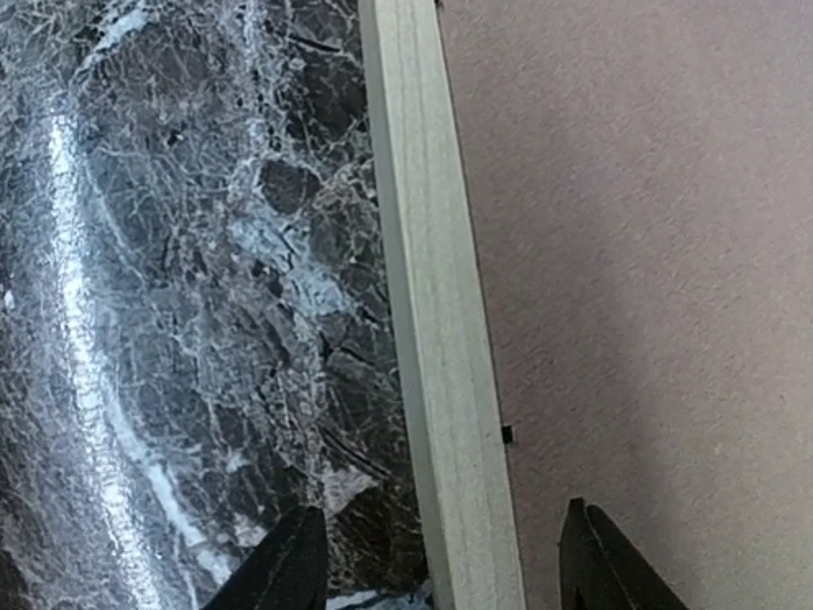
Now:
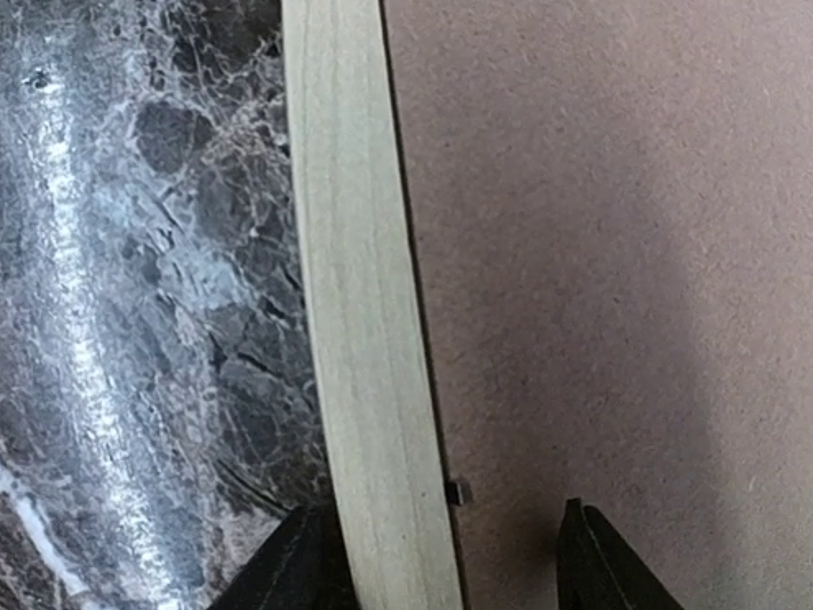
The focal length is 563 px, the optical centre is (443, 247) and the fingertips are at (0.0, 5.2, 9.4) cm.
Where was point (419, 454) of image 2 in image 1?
[485, 406]
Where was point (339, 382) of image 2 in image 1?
[432, 355]
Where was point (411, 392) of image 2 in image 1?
[479, 364]
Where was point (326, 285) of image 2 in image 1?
[423, 291]
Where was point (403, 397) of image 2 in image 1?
[474, 367]
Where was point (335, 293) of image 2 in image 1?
[430, 296]
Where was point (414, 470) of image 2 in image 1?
[481, 417]
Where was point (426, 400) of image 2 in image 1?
[489, 370]
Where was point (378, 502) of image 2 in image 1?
[457, 440]
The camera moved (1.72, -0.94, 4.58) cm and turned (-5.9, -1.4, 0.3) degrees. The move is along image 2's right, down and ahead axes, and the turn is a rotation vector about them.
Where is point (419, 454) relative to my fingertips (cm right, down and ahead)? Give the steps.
Match in image 1: (485, 406)
Lens distortion: small
With the camera's turn undone = (485, 406) rotated by (5.9, 1.4, -0.3) degrees = (498, 345)
Disparity in y = 345 - 454 = -109 px
Pixels from centre = 345 - 247 = 98 px
Depth = (focal length * move down - pixels from centre * move ahead) / disparity = (563 * (-0.94) - 98 * 4.58) / (-109) = (-529.22 - 448.84) / (-109) = -978.06 / (-109) = 9.0 cm
Right of the camera = (x - centre x) * depth / focal length = (419 - 443) * 9.0 / 563 = -0.4 cm
Down from the camera = (y - centre y) * depth / focal length = (454 - 247) * 9.0 / 563 = 3.3 cm
Offset = (right, down, depth) - fingertips = (-0.4, 3.3, 9.0) - (0.0, 5.2, 9.4) = (-0.4, -1.9, -0.4) cm
Would the fingertips close on that exact spot? maybe
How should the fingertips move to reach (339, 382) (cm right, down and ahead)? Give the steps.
Match in image 1: (432, 355)
Lens distortion: small
With the camera's turn undone = (432, 355) rotated by (5.9, 1.4, -0.3) degrees = (446, 296)
Disparity in x = 446 - 339 = 107 px
Pixels from centre = 446 - 443 = 3 px
Depth = (focal length * move right - pixels from centre * move ahead) / disparity = (563 * 1.72 - 3 * 4.58) / 107 = (968.36 - 13.74) / 107 = 954.62 / 107 = 8.9 cm
Right of the camera = (x - centre x) * depth / focal length = (339 - 443) * 8.9 / 563 = -1.6 cm
Down from the camera = (y - centre y) * depth / focal length = (382 - 247) * 8.9 / 563 = 2.1 cm
Offset = (right, down, depth) - fingertips = (-1.6, 2.1, 8.9) - (0.0, 5.2, 9.4) = (-1.6, -3.1, -0.5) cm
Would the fingertips close on that exact spot? no
